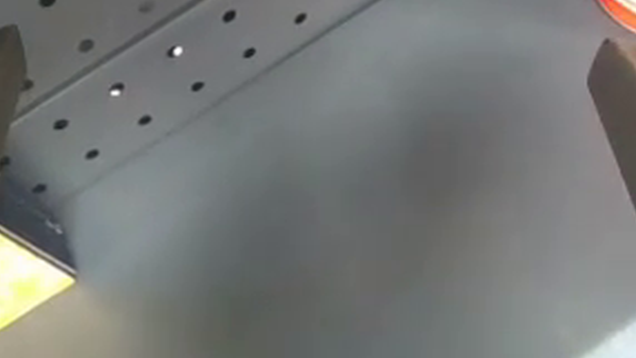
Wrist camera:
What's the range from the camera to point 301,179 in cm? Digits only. 27
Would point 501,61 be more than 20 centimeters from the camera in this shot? yes
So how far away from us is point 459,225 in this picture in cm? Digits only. 26
